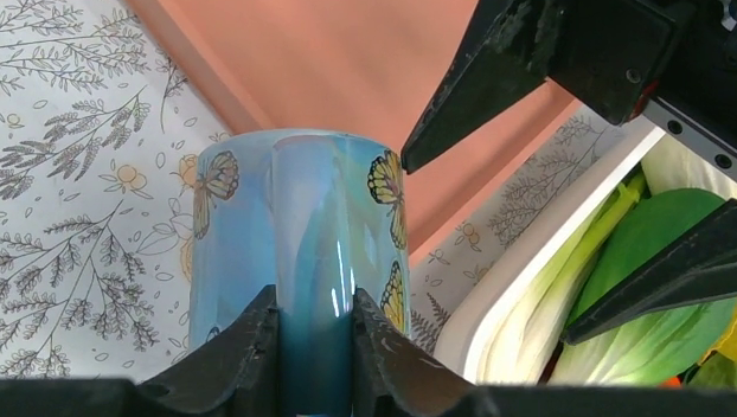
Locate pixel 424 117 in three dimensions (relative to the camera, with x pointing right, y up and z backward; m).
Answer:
(0.020, 0.034, -0.197)

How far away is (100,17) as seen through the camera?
0.30m

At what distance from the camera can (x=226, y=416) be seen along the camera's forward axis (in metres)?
0.07

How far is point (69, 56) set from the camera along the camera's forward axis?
0.29m

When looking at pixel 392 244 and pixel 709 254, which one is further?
pixel 392 244

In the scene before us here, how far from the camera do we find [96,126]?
11.41 inches

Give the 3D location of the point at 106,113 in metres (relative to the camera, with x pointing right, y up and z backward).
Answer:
(-0.157, 0.057, -0.293)

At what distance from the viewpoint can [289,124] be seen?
1.063 ft

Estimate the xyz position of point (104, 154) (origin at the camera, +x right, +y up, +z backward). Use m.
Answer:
(-0.156, 0.032, -0.290)

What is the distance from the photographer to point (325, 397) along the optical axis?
0.12m

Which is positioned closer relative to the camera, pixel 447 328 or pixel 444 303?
pixel 447 328

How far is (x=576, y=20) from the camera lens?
0.656ft

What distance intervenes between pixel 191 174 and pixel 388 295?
193mm

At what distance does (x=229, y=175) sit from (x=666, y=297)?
0.14 meters

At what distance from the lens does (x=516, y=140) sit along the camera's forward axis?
388mm

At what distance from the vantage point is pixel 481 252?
388 mm

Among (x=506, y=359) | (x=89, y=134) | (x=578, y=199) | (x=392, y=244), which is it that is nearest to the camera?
(x=392, y=244)

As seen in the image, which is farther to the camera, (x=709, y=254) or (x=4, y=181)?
(x=4, y=181)

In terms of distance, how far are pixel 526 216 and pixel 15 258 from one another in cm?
35.1

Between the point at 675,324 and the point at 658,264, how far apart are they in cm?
22.0

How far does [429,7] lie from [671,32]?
0.766 feet

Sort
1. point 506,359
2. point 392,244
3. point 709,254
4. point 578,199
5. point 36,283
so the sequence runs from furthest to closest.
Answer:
point 578,199
point 506,359
point 36,283
point 392,244
point 709,254

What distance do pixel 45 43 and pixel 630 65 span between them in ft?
0.98
